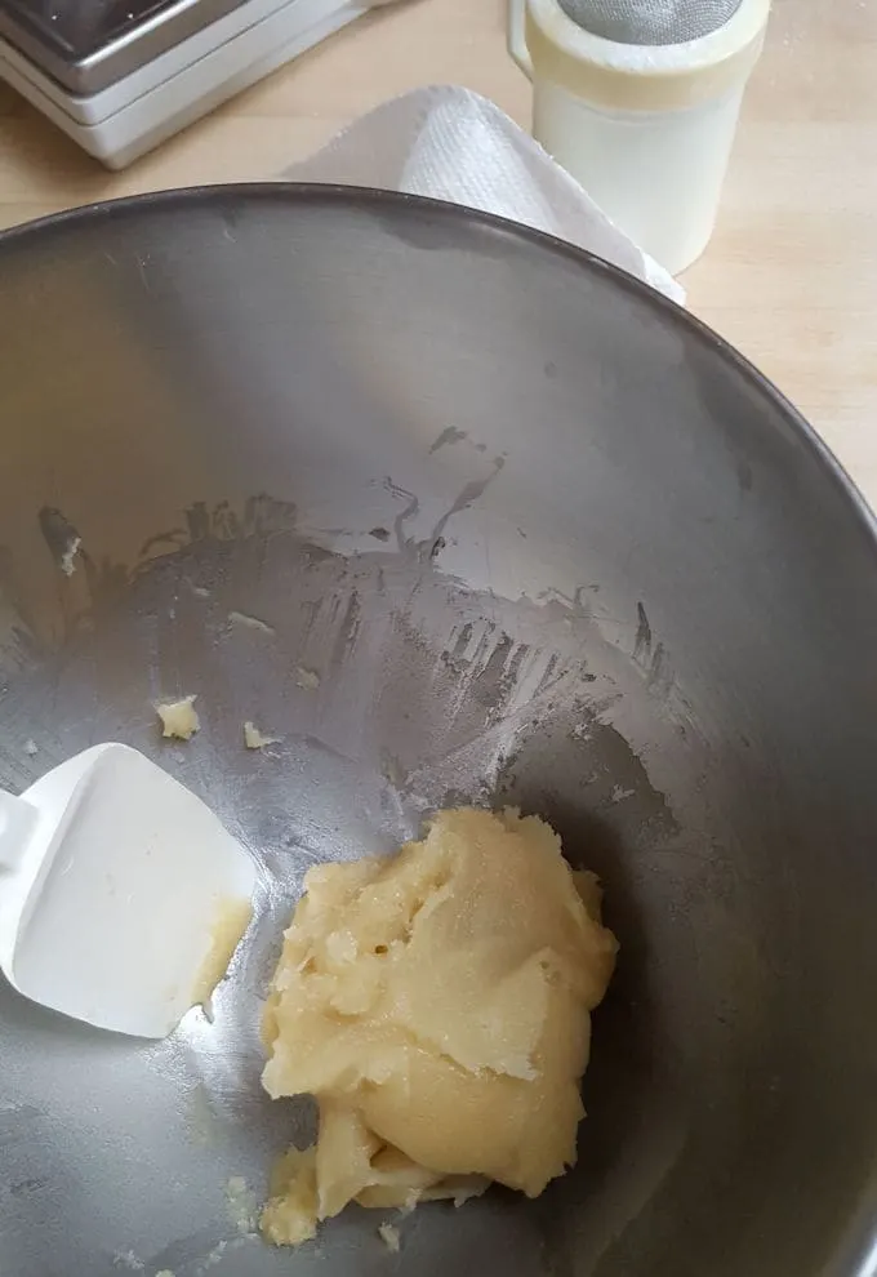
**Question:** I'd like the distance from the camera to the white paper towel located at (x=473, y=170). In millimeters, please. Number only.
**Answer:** 643

